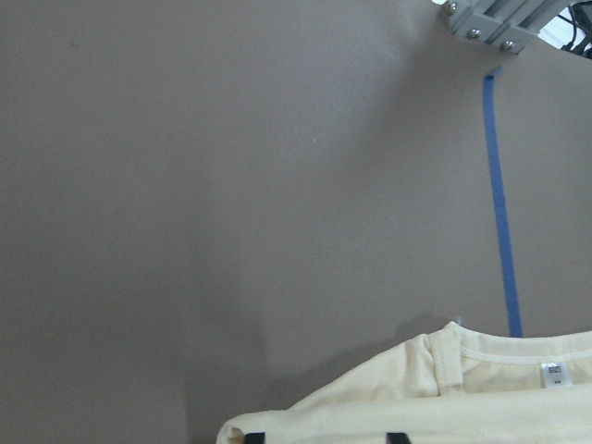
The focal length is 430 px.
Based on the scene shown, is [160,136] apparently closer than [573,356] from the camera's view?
Yes

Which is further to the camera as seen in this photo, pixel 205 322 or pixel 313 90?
pixel 313 90

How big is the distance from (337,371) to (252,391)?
0.04 meters

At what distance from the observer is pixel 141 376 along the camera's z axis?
19.4 cm

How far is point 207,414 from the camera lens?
0.20 meters

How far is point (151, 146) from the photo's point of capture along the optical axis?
0.23 meters

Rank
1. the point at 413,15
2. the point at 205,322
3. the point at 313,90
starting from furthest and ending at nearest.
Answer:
the point at 413,15, the point at 313,90, the point at 205,322

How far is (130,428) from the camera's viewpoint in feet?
0.61

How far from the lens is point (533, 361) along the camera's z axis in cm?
26.3

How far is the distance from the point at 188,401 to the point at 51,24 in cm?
21.2

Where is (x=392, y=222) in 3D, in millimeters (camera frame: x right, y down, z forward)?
(59, -1, 264)

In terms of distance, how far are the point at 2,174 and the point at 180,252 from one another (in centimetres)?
9.0

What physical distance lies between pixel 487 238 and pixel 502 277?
0.090 ft

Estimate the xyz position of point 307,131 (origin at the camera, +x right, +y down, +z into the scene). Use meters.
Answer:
(0.007, -0.057, 0.266)

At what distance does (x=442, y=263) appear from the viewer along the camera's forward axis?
0.27 m

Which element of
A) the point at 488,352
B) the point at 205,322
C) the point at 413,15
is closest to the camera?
the point at 205,322

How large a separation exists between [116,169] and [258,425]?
0.14m

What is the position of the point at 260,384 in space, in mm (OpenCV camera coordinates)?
(-18, 78, 210)

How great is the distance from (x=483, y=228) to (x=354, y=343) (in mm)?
124

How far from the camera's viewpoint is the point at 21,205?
0.20m

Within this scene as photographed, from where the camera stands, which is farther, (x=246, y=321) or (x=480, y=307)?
(x=480, y=307)

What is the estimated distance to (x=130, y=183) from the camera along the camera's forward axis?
0.22 meters

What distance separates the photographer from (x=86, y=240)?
0.20 meters
